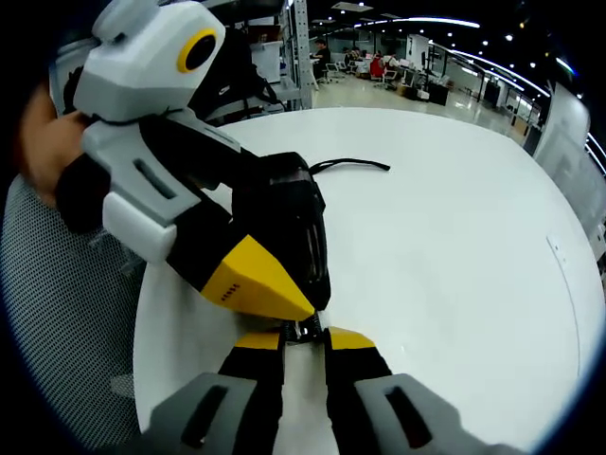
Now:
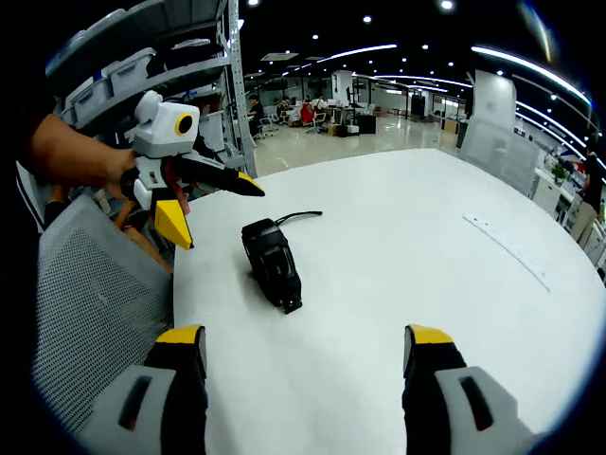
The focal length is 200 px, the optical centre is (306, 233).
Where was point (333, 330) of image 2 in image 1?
hidden
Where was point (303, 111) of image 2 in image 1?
[373, 64]
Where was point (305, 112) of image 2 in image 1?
[375, 66]
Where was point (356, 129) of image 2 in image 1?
[426, 95]
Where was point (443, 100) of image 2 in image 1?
[518, 98]
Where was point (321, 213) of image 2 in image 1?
[388, 168]
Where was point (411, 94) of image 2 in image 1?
[487, 79]
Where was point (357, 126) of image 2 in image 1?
[427, 93]
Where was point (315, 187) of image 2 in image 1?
[382, 133]
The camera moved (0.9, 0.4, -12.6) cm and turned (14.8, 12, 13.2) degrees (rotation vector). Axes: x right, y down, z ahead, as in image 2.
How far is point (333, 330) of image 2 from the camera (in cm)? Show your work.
Same point in image 1: hidden, so can't triangulate
Depth by eye ~ 20.6 cm
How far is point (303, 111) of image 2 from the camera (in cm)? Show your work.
Same point in image 1: (373, 64)
Lens distortion: too large to triangulate
Depth by eye ~ 475.1 cm
